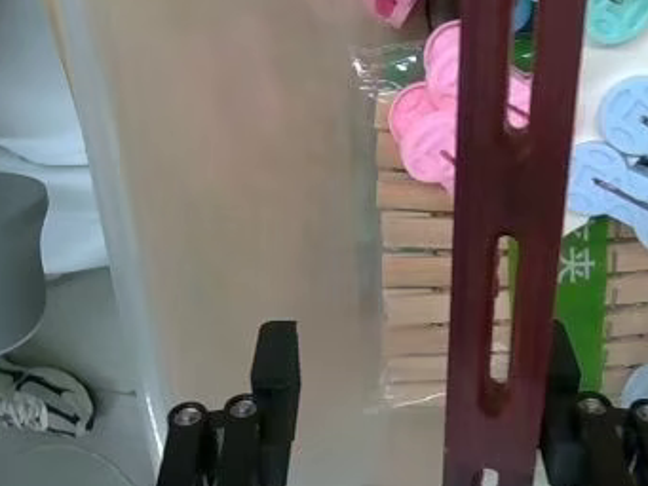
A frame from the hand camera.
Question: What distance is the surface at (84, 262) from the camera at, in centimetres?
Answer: 74.8

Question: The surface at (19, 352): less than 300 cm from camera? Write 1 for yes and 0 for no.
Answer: 1

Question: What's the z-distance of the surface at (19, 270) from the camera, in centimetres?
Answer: 42.7

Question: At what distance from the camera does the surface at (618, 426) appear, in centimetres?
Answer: 14.7

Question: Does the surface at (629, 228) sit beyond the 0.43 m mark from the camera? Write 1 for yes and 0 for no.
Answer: 0

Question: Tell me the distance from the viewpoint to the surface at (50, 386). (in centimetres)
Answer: 119.3

